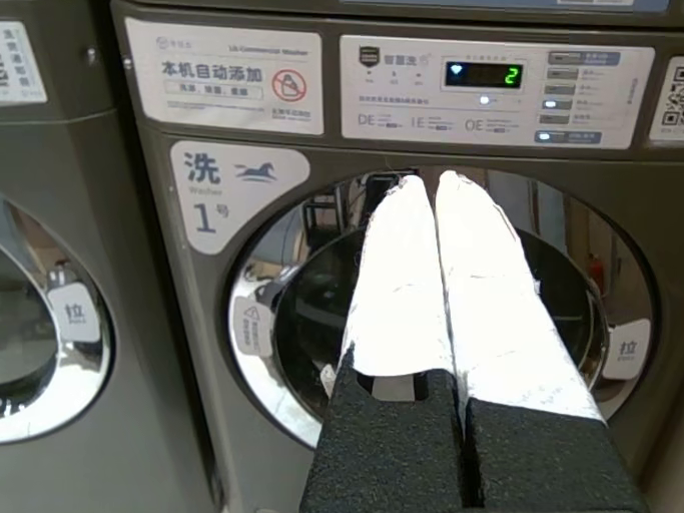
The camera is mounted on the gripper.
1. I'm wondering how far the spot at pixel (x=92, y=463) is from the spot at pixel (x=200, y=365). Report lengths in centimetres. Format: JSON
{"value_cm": 33}
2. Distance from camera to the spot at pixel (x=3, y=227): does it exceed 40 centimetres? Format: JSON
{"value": true}
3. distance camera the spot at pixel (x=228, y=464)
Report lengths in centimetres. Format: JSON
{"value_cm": 107}
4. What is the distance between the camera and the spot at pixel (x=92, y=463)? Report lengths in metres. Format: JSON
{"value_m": 1.11}
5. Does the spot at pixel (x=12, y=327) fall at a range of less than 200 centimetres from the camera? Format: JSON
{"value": true}
